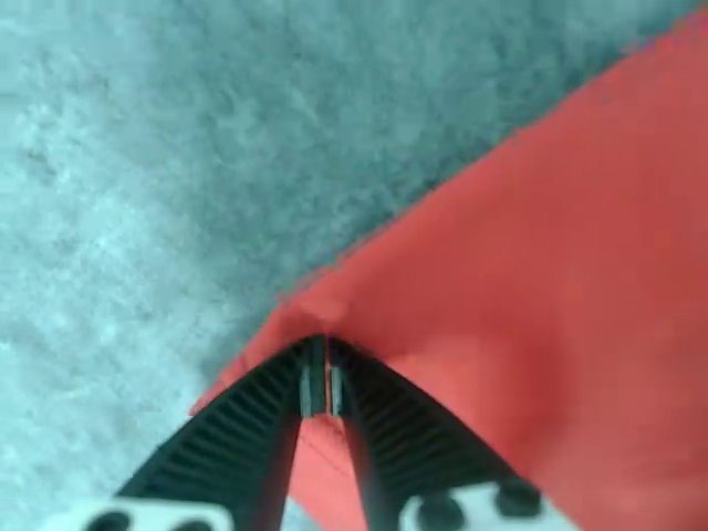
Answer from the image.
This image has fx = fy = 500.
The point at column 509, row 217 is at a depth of 11.1 cm.
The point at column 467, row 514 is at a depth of 7.4 cm.
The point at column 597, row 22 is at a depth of 9.6 cm.
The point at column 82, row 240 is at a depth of 11.3 cm.
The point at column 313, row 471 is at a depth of 13.2 cm.
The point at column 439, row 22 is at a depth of 9.6 cm.
